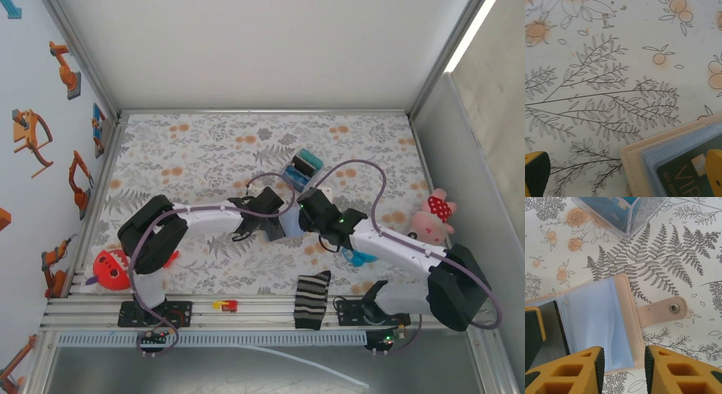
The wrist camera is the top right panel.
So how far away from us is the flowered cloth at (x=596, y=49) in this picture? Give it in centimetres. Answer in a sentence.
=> That's 11.4 cm.
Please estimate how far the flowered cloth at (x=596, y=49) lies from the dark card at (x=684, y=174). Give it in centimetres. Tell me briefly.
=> Approximately 9.9 cm.
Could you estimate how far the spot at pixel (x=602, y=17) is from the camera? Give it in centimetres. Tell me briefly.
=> Looks like 11.6 cm.
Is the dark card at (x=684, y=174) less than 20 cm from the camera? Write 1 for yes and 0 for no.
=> 1
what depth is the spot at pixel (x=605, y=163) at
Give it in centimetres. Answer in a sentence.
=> That's 10.6 cm.
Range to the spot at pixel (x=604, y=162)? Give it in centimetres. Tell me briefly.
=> Roughly 10.6 cm.
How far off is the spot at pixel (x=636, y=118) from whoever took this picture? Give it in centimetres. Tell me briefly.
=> Close to 10.9 cm.
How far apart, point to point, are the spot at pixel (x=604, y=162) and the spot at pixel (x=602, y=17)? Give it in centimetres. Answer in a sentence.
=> It's about 10.1 cm.
